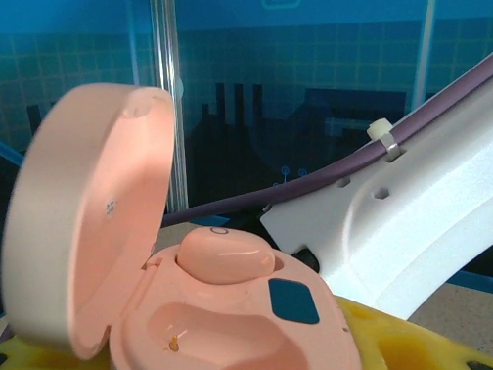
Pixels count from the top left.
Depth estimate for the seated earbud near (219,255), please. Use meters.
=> Estimated at 0.087 m.
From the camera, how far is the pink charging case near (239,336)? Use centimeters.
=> 7.0 cm.
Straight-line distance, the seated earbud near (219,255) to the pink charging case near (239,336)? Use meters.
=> Somewhere around 0.021 m.
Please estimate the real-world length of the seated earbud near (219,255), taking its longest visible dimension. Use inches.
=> Somewhere around 0.9 in.
